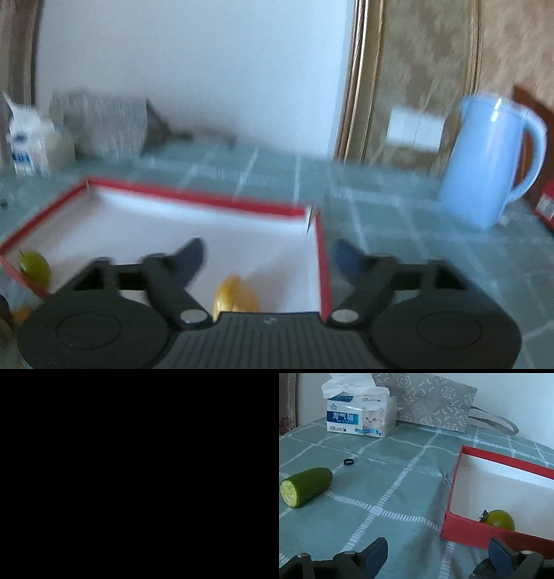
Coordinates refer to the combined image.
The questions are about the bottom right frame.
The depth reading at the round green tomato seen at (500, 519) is 20 centimeters.
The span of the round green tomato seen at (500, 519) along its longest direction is 3 centimeters.
